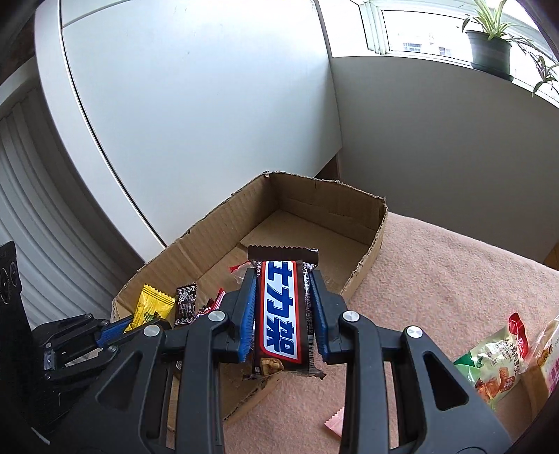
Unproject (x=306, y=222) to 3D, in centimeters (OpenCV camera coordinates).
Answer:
(3.3, 0.3, 26.9)

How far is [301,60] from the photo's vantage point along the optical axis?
1.343ft

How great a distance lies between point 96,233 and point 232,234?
27.6 cm

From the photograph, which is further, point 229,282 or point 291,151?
point 291,151

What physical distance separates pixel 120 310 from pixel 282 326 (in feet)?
0.611

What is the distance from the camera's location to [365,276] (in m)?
0.198

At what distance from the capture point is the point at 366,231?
0.702 ft

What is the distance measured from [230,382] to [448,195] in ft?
2.383

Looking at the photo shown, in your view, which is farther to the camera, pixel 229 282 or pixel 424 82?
pixel 424 82

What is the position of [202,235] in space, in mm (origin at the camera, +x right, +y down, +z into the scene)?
(-88, 17, 231)

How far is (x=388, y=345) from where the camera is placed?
2.49 inches

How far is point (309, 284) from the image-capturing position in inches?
4.05

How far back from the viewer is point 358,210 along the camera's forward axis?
20.8 centimetres

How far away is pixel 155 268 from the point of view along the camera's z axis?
0.198 meters

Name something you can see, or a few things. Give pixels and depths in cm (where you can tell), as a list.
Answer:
- brown chocolate bar [280, 314]: 8.9 cm
- pink sachet [335, 424]
- green snack bag [496, 363]

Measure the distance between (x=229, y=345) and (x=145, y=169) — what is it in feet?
0.846

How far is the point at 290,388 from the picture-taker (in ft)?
0.442

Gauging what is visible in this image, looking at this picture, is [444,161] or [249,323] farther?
[444,161]
